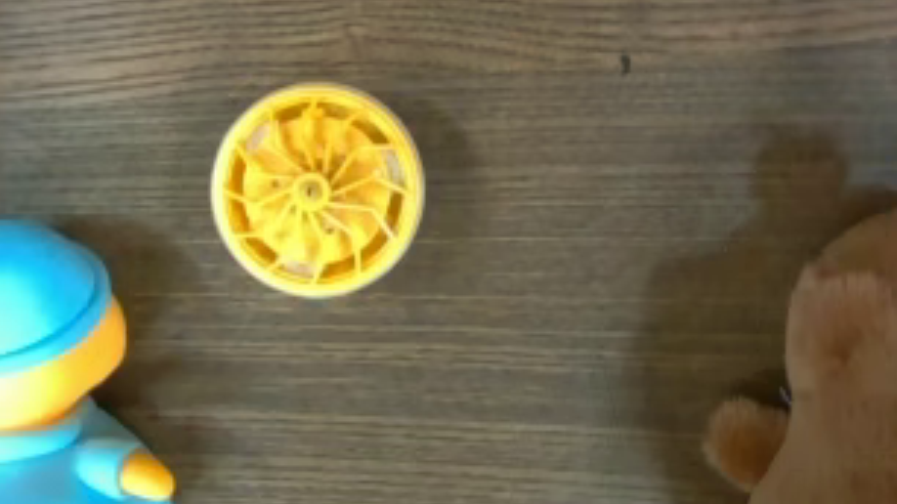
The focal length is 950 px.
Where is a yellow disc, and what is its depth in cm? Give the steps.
Position in the image: (318, 186)
Opposite edges: (214, 169), (421, 210)
Apparent size = √((421 − 214)² + (210 − 169)²) = 211 px
Real size ≈ 5.1 cm
Distance from the camera = focal length × real size ÷ apparent size = 950 × 5.1 ÷ 211 = 23.0 cm
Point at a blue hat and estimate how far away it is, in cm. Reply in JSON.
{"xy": [7, 294], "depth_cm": 21.8}
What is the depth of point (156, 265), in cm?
26.0
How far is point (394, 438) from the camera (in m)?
0.26
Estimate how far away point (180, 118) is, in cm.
25.5
